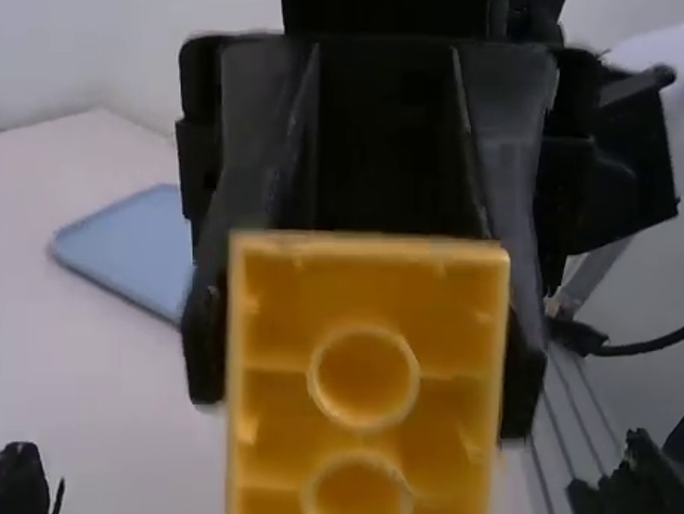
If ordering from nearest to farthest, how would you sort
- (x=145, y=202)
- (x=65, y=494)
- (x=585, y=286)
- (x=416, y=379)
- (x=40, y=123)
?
1. (x=416, y=379)
2. (x=65, y=494)
3. (x=145, y=202)
4. (x=40, y=123)
5. (x=585, y=286)

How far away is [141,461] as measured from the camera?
1.194 ft

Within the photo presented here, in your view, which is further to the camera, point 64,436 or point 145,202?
point 145,202

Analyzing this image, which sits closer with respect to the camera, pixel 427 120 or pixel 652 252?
pixel 427 120

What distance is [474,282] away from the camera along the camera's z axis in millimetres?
66

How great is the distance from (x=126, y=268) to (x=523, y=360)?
0.52m

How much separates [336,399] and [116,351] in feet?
1.37

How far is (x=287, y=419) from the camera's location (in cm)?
6.7

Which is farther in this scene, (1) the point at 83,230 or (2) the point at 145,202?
(2) the point at 145,202

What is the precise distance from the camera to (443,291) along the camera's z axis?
66 mm

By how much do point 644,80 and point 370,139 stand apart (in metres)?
0.14

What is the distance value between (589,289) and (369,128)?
76.4 centimetres

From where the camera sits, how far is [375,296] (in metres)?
0.07

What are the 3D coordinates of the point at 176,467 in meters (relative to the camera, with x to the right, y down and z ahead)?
(-0.108, 0.138, 0.372)

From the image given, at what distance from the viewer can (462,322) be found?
67mm

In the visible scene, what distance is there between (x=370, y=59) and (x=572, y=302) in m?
0.78

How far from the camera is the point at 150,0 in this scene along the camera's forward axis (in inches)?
31.98

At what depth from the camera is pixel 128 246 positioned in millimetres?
576

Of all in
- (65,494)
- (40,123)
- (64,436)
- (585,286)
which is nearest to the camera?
(65,494)

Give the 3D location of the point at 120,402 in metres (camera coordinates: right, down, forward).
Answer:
(-0.156, 0.102, 0.399)

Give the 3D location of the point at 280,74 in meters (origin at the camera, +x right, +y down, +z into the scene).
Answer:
(-0.012, -0.035, 0.113)

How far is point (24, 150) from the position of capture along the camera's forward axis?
25.94 inches

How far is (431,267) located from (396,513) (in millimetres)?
29
